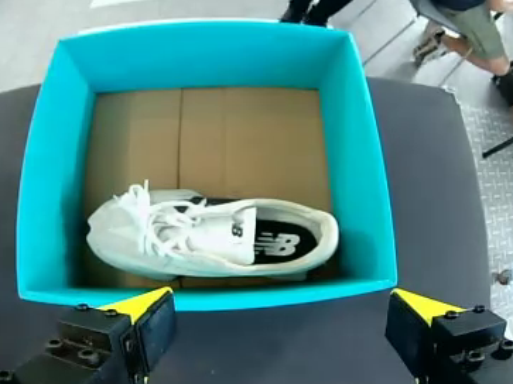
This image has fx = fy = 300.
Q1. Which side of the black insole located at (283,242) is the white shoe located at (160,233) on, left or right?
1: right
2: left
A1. 2

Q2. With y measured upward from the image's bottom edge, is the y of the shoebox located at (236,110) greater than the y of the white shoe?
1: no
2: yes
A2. 2

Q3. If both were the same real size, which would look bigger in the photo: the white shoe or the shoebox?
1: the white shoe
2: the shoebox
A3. 1

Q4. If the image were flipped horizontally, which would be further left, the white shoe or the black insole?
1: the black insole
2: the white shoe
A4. 1

